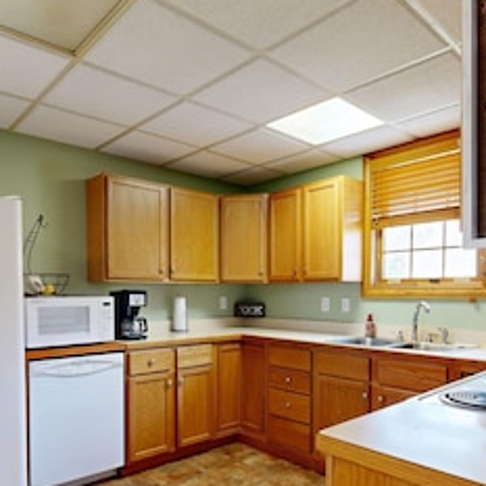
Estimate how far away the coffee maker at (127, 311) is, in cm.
334.7
